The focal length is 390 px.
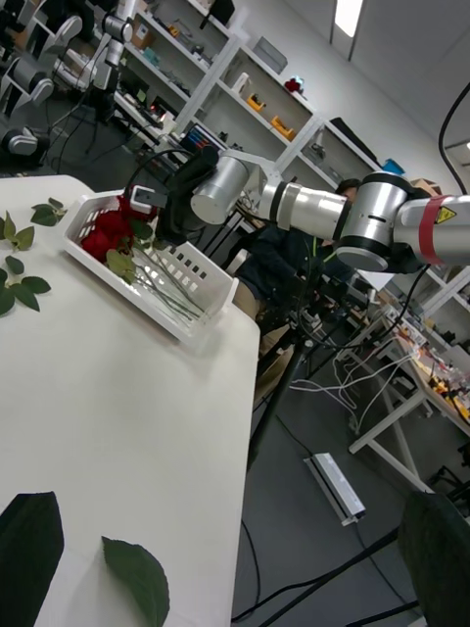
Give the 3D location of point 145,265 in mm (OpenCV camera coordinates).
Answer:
(-223, -124, 979)

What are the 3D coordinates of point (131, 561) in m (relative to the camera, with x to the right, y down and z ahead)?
(-0.107, 0.262, 0.402)

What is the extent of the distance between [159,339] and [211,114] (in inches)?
226.56

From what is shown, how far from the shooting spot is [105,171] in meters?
3.679

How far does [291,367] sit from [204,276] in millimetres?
504

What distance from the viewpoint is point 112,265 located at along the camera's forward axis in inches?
31.47

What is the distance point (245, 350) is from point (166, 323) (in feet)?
0.963

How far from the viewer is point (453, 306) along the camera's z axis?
4.619 meters

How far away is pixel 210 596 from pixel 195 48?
6449 millimetres

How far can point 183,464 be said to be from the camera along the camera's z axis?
56.6 cm

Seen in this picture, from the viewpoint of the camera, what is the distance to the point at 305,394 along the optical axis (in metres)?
2.988

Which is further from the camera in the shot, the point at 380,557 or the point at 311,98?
the point at 311,98

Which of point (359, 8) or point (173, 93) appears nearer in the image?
point (359, 8)

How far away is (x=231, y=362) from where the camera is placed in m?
0.903

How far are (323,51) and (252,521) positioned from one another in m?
5.815

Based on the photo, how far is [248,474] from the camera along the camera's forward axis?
6.111 ft

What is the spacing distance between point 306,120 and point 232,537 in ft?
19.515

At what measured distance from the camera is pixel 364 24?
459.4 cm

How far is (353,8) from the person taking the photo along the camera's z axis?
159.70 inches

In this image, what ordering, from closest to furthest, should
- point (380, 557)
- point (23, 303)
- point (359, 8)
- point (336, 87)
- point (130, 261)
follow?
point (23, 303) → point (130, 261) → point (380, 557) → point (359, 8) → point (336, 87)

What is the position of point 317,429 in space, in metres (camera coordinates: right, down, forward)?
(0.591, 0.808, 2.672)

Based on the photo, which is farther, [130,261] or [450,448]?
[450,448]

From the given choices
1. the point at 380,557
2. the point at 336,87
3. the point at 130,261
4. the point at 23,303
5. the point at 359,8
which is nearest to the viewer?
the point at 23,303
